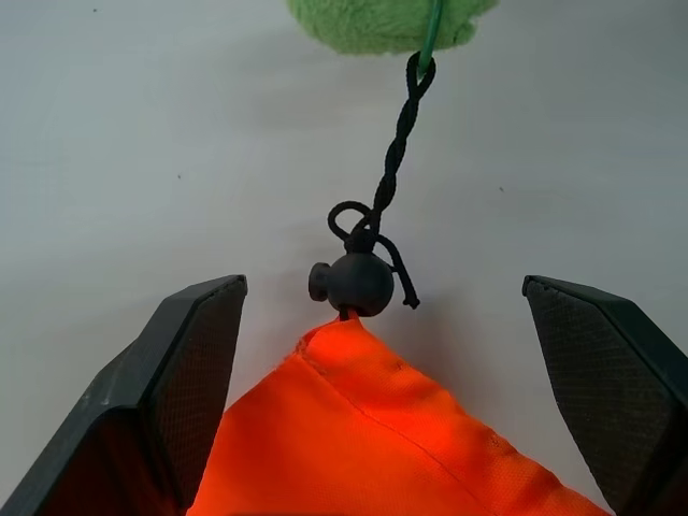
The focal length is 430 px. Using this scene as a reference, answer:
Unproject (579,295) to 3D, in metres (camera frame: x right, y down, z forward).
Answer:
(0.046, 0.007, 0.082)

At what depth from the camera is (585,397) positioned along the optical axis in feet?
0.262

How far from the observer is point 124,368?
62mm

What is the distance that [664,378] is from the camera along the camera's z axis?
6.0 cm

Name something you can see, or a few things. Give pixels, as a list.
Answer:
- black cord stopper (354, 282)

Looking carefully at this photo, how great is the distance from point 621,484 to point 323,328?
6.2 centimetres

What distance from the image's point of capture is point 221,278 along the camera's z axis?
9.9cm

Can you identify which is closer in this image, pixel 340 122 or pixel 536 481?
pixel 536 481

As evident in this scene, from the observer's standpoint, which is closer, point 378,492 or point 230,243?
point 378,492

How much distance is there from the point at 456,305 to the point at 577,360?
1.48 inches

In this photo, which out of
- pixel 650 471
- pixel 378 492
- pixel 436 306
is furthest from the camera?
pixel 436 306

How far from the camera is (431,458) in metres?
0.086

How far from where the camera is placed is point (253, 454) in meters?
0.081

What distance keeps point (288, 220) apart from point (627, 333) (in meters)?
0.089

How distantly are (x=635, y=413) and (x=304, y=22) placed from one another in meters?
0.112

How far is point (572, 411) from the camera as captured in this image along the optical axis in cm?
8.5

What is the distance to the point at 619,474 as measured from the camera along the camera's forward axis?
0.230ft

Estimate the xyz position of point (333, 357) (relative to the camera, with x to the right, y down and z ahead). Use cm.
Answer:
(-0.2, 2.2, 9.3)
